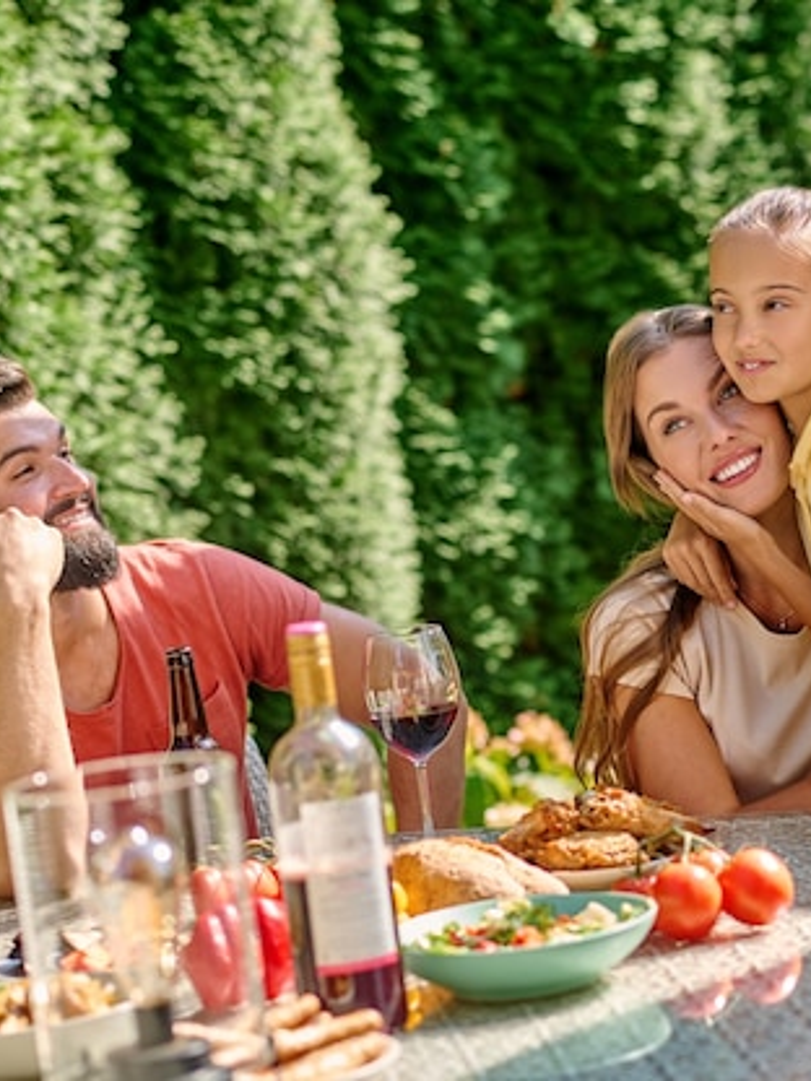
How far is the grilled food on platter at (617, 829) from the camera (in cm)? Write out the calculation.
Endpoints: (498, 842), (700, 821)
True size ≈ 22.8 cm
Apparent size = √((700 - 498)² + (842 - 821)²) = 203 px
Focal length ≈ 2310 px
Depth = focal length · true size / apparent size = 2310 · 22.8 / 203 = 259.4 cm
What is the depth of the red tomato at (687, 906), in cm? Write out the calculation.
Endpoints: (687, 860), (687, 943)
True size ≈ 8.3 cm
Apparent size = 943 - 860 = 83 px
Depth = focal length · true size / apparent size = 2310 · 8.3 / 83 = 231.0 cm
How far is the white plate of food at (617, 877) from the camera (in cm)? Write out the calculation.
Endpoints: (551, 873), (670, 859)
True size ≈ 13.1 cm
Apparent size = √((670 - 551)² + (873 - 859)²) = 120 px
Depth = focal length · true size / apparent size = 2310 · 13.1 / 120 = 252.2 cm
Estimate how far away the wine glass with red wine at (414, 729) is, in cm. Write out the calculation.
Endpoints: (394, 631), (432, 835)
True size ≈ 25.0 cm
Apparent size = √((432 - 394)² + (835 - 631)²) = 208 px
Depth = focal length · true size / apparent size = 2310 · 25.0 / 208 = 277.6 cm
